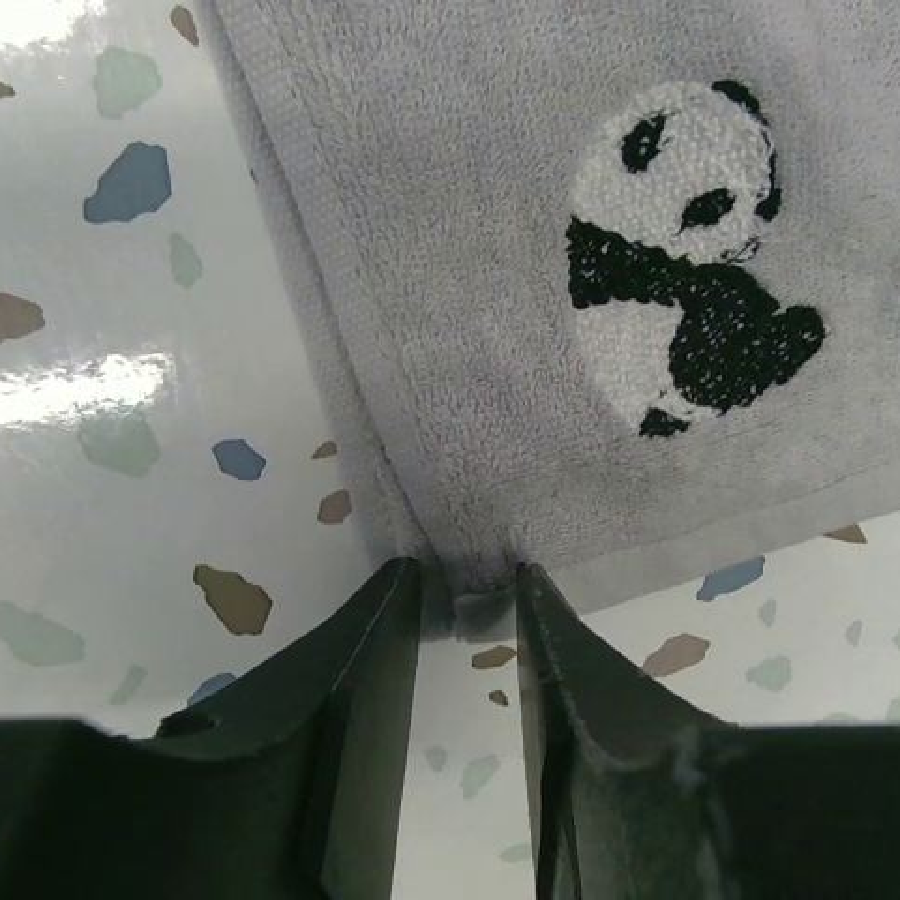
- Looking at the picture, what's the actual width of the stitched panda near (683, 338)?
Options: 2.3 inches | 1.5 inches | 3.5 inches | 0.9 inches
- 1.5 inches
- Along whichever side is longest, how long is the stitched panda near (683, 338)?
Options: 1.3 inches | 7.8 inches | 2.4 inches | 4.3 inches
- 2.4 inches
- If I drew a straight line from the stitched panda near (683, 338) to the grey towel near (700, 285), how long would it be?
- 0.4 inches
